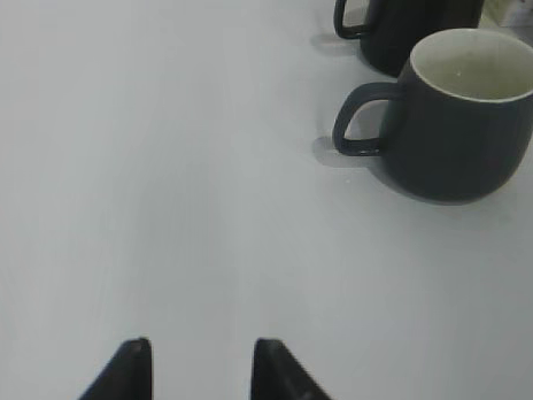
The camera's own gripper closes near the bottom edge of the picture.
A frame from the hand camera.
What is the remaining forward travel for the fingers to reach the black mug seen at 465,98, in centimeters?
23.1
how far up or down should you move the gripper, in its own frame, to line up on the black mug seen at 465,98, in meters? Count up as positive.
+0.029
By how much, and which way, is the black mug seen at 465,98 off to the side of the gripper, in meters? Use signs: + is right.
+0.155
